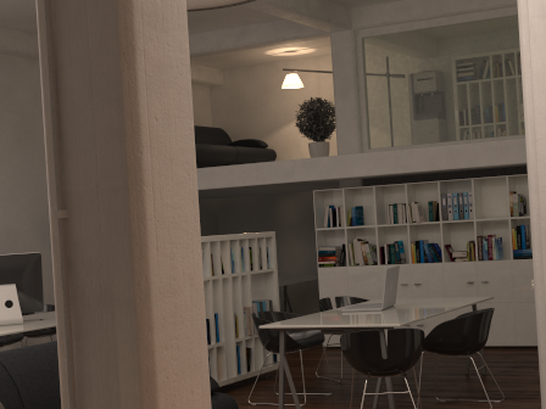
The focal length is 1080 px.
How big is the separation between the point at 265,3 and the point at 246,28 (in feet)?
11.0

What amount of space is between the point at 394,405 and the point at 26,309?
5.37 meters

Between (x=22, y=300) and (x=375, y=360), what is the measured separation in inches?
226

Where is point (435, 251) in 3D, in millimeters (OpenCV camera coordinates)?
(2420, 699, 16022)

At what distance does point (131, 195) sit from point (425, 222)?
41.9 feet

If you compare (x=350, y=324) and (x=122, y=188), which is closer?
(x=122, y=188)

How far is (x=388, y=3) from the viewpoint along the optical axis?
16.8 m

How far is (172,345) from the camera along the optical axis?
3.73m

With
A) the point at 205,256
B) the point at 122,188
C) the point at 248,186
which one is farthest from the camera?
the point at 248,186

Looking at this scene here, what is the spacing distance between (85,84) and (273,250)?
34.6ft

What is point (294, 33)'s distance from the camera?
17607 millimetres

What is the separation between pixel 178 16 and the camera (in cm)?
389

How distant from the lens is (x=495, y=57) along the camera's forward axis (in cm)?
1619

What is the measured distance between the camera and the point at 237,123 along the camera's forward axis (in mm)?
22721

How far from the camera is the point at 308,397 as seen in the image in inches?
483

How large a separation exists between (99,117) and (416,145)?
1339 centimetres

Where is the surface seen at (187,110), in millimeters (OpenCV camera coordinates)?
(-309, -339, 3905)

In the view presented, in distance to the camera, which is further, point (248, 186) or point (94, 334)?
point (248, 186)

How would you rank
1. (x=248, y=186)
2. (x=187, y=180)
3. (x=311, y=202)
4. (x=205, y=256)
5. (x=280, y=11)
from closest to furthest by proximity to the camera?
(x=187, y=180), (x=205, y=256), (x=280, y=11), (x=248, y=186), (x=311, y=202)

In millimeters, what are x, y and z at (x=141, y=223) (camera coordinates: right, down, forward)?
(-439, 64, 3635)

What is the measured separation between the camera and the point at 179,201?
151 inches

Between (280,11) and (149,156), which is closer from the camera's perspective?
(149,156)

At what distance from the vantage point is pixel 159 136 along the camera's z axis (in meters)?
3.74
